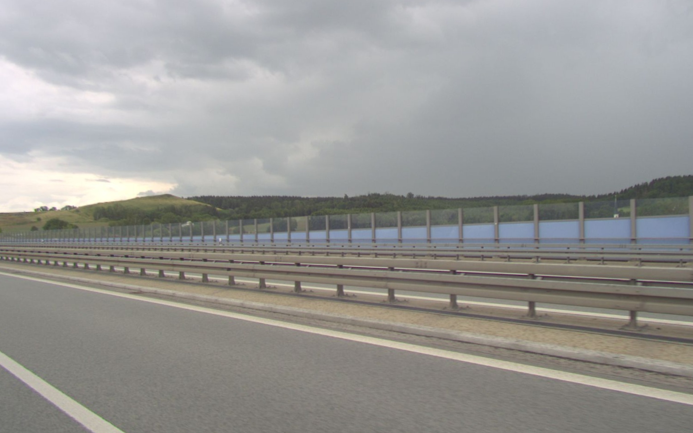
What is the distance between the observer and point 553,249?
63.7ft

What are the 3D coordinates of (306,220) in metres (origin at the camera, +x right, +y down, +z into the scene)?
(-2.72, 0.28, 32.18)

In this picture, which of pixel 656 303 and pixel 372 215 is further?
pixel 372 215

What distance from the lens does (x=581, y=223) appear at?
20.0 m

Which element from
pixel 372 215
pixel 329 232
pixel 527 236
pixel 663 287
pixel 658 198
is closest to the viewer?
pixel 663 287

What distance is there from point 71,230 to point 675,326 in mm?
72519

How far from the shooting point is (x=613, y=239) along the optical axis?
62.9 feet

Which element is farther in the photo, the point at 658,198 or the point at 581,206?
the point at 581,206

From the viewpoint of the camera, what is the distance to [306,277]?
9.68 m

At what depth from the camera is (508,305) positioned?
829cm

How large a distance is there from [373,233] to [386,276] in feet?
65.1

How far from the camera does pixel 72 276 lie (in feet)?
56.9

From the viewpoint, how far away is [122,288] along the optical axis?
13.8 meters

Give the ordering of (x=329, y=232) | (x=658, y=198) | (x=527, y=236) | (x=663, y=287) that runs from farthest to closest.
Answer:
(x=329, y=232) → (x=527, y=236) → (x=658, y=198) → (x=663, y=287)

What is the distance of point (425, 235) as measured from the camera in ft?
84.1

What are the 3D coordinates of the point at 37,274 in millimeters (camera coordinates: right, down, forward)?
(-13066, 2412, 19957)

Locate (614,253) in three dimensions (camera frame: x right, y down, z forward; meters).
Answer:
(10.54, 1.42, 17.80)

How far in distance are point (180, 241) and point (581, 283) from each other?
4285 centimetres

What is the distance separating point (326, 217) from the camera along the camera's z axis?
30.9 metres

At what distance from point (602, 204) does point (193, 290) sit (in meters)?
16.9

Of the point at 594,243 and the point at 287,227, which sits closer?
the point at 594,243

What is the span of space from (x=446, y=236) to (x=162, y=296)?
16359mm

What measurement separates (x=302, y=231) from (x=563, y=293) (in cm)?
2732
